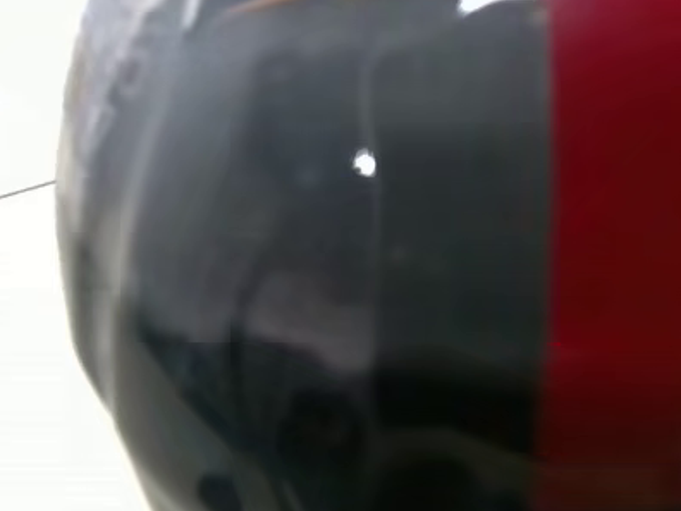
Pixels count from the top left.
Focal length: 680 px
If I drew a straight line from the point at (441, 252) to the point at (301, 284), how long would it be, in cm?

~1.9 cm

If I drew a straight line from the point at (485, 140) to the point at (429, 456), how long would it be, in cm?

~4.8 cm

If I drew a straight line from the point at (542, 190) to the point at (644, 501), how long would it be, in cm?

~4.5 cm

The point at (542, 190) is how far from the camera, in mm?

~100 mm

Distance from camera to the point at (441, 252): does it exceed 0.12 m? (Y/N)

N

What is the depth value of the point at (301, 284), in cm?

~9.1 cm

